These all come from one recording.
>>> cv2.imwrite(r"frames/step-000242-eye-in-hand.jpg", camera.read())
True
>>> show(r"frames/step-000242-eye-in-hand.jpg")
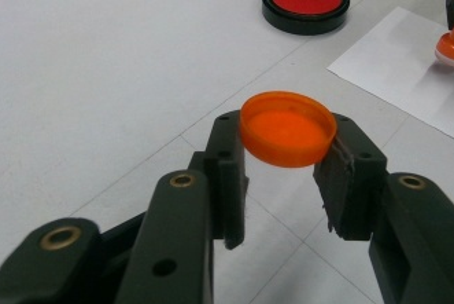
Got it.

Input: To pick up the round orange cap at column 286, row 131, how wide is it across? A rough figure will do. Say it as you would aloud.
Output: three centimetres
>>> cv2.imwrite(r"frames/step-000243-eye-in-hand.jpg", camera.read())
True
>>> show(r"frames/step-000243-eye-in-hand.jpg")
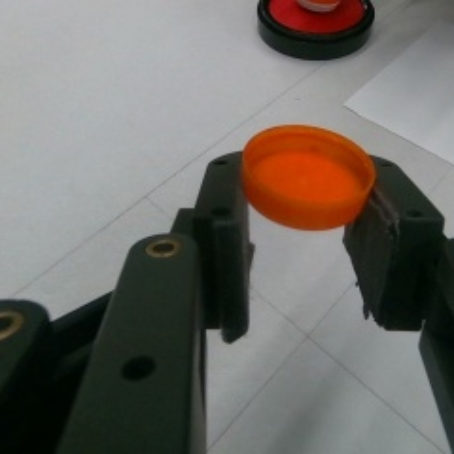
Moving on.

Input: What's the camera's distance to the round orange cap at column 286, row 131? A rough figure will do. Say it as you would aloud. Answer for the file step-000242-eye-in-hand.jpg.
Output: ten centimetres
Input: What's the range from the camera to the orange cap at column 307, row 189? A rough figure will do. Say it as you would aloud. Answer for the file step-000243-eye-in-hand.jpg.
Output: ten centimetres
